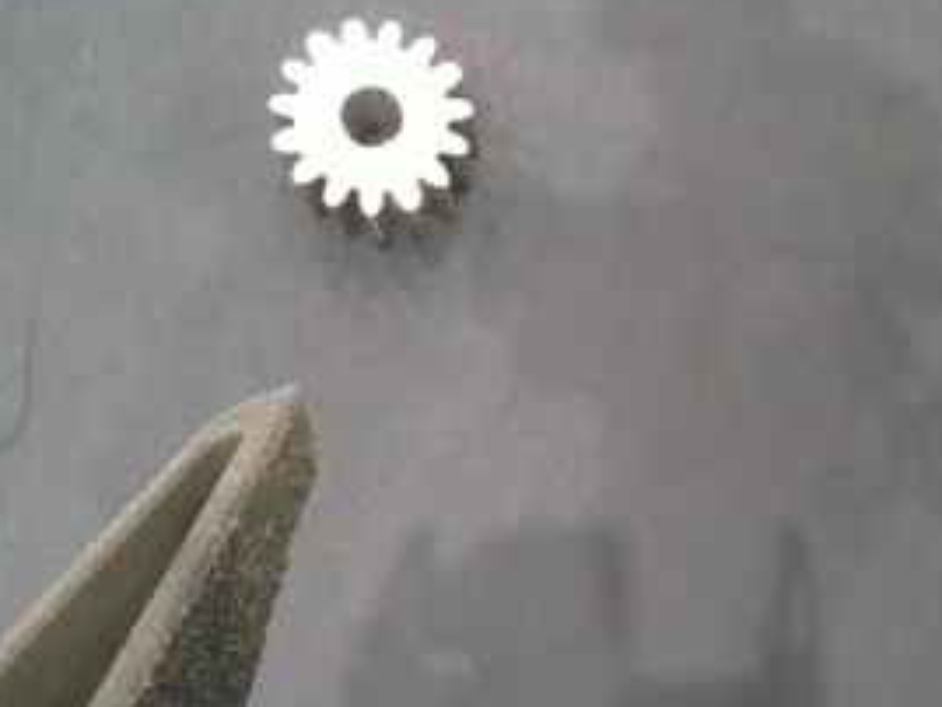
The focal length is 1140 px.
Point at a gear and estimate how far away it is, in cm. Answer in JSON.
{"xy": [376, 117], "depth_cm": 30.1}
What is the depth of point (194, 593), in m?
0.094
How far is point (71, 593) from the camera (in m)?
0.091
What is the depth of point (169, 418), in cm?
30.8
